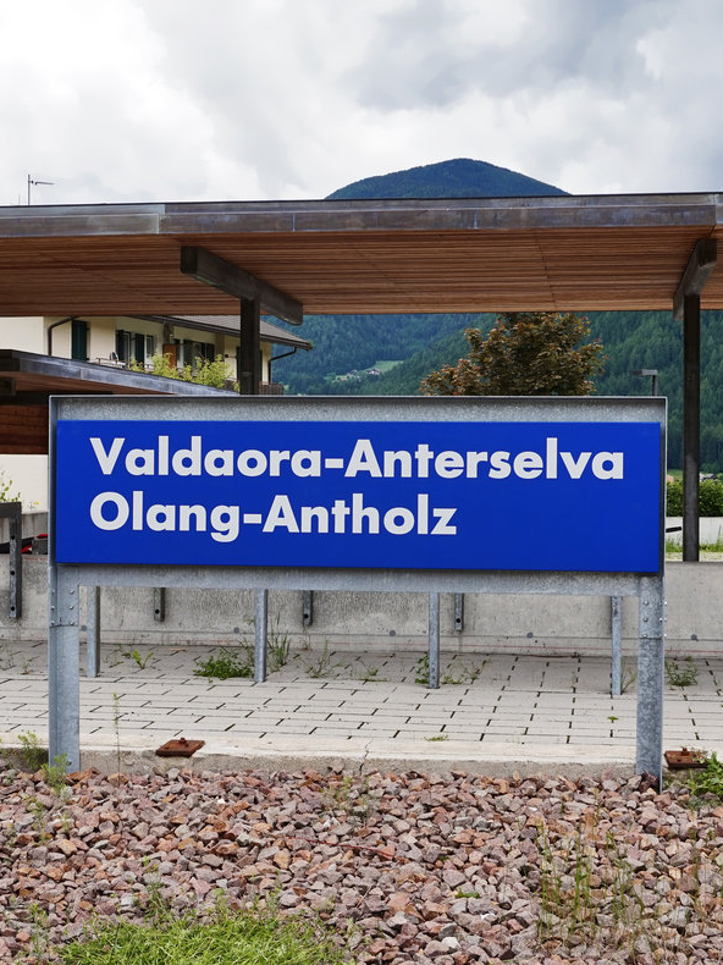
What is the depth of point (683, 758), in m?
4.855
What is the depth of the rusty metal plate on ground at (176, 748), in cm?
501.6
